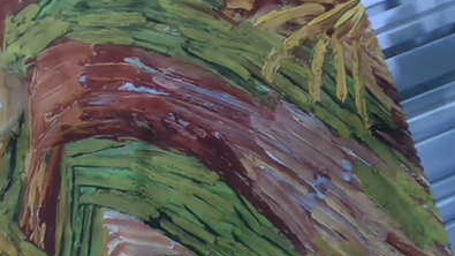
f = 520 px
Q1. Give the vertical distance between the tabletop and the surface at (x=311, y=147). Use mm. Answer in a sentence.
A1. Its height is 0 millimetres.

